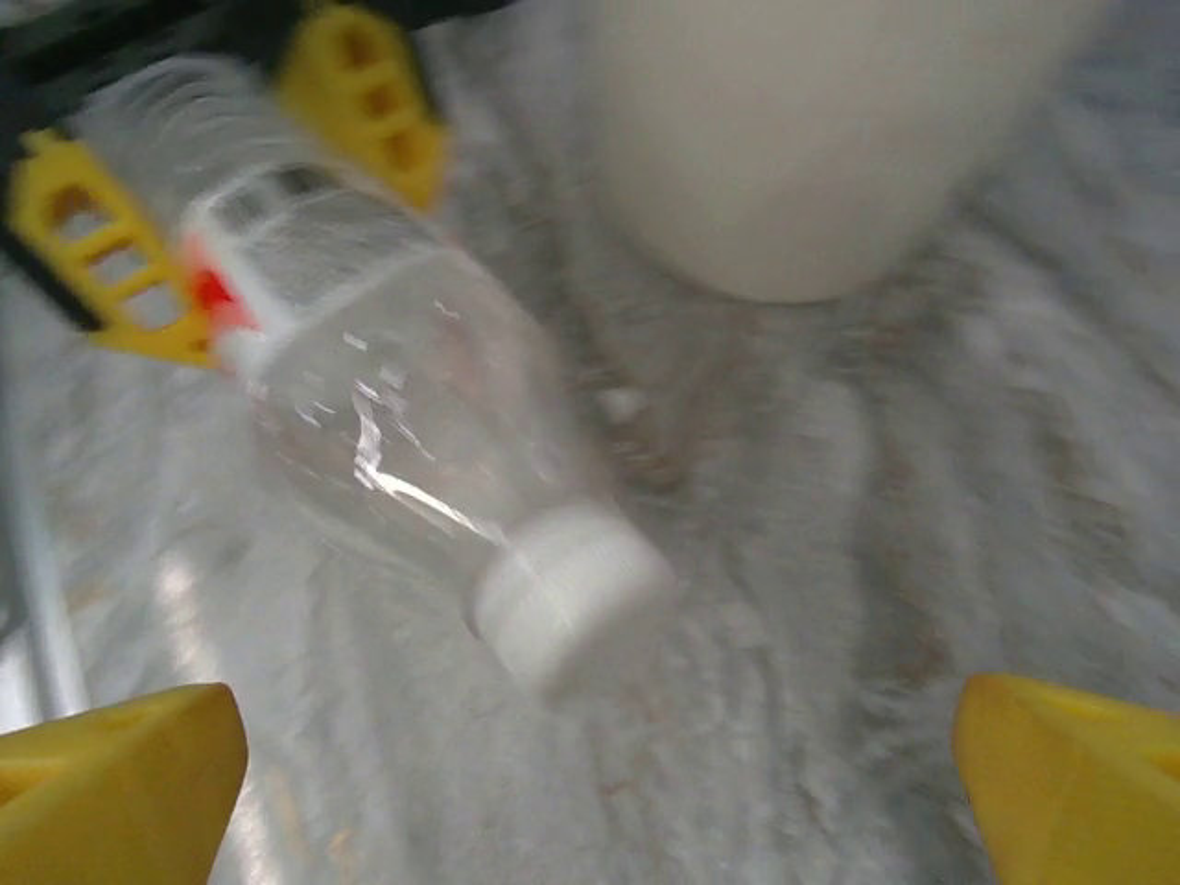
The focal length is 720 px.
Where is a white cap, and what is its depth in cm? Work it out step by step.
Position in the image: (576, 598)
Endpoints: (503, 662), (642, 536)
Span in the image = √((642 - 503)² + (662 - 536)²) = 188 px
Actual span ≈ 3.0 cm
Depth = focal length · actual span / span in the image = 720 · 3.0 / 188 = 11.5 cm
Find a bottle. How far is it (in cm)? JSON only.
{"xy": [415, 423], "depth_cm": 12.7}
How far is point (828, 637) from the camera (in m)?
0.35
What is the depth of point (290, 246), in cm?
14.1
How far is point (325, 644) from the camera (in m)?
0.34
